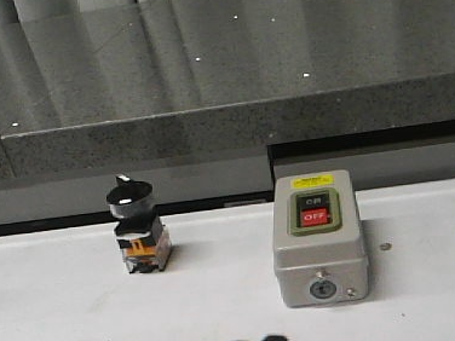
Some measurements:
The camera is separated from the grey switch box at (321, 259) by 37 cm.
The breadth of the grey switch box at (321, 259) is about 6 cm.
